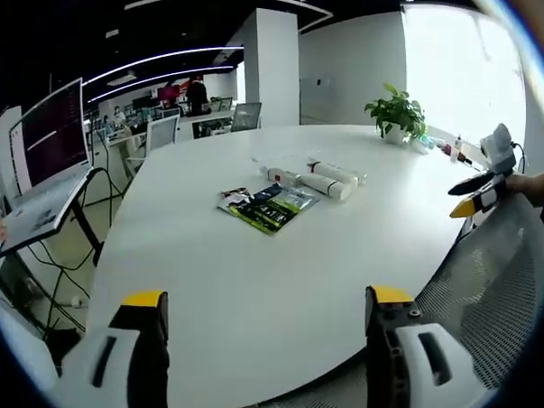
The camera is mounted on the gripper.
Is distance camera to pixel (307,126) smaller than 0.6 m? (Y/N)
N.
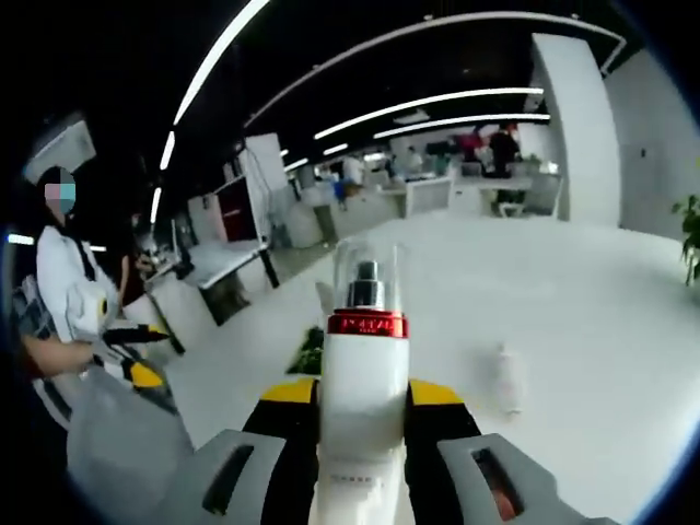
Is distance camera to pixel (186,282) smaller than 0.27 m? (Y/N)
N.
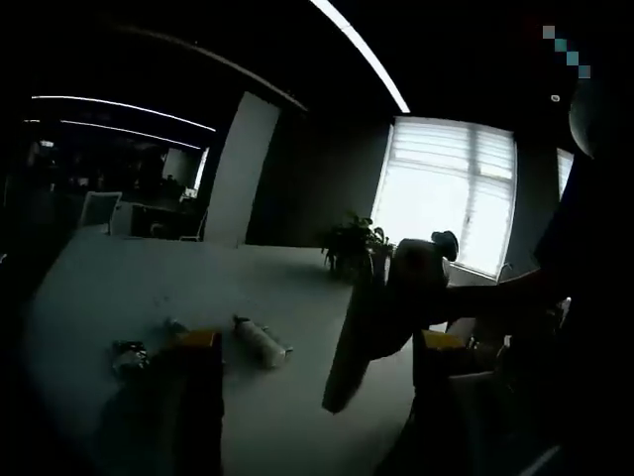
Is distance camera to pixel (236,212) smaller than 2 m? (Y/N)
N.
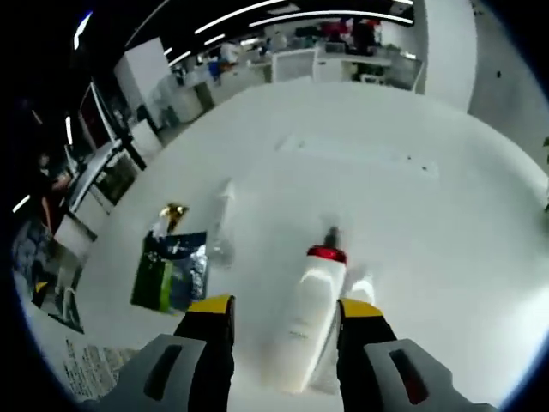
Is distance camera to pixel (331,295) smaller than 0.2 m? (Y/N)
Y.
